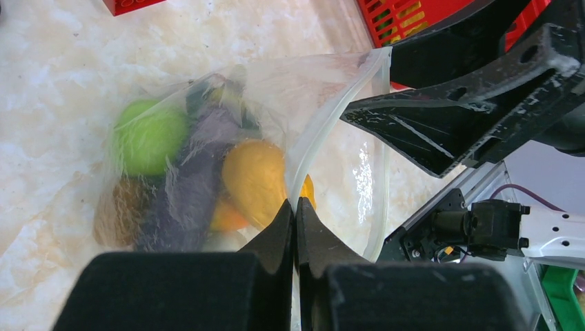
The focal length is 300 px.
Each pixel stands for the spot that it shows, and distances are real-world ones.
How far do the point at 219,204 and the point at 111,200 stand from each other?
119 mm

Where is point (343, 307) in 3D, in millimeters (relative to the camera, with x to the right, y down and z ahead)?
(5, 15, 31)

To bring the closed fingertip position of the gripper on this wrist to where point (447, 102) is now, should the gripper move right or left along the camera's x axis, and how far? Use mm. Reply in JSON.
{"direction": "right", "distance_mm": 77}

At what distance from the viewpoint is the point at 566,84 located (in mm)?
120

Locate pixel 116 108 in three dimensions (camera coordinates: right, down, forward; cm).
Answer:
(-18.7, -5.9, 30.7)

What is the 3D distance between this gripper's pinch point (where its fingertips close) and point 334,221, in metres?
0.30

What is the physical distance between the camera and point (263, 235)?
0.09m

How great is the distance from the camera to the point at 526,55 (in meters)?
0.12

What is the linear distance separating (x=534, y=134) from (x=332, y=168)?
304 mm

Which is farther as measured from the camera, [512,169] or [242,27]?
[512,169]

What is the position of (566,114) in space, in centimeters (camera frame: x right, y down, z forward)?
(13.6, -2.6, 14.9)

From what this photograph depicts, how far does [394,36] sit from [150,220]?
438 mm

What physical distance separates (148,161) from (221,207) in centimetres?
7.9

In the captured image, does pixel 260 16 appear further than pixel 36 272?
Yes

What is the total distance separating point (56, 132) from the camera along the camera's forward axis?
0.28m

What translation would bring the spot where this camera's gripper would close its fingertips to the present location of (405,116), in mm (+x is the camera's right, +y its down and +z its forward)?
(65, -49, 31)

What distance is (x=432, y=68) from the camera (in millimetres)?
207

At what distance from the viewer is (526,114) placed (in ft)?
0.46

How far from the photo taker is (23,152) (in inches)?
10.43

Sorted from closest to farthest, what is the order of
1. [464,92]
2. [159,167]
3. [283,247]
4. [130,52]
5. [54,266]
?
[283,247], [464,92], [159,167], [54,266], [130,52]

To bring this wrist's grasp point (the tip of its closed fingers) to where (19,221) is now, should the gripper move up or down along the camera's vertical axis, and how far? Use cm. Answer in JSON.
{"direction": "down", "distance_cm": 2.9}

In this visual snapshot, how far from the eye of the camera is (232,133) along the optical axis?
0.23m

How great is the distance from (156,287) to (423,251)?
1.832 feet

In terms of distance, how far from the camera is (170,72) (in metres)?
0.34

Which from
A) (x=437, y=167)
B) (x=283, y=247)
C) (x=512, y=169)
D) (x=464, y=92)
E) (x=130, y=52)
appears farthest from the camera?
(x=512, y=169)

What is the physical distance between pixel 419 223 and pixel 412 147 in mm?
372

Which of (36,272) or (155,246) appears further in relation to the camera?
(36,272)
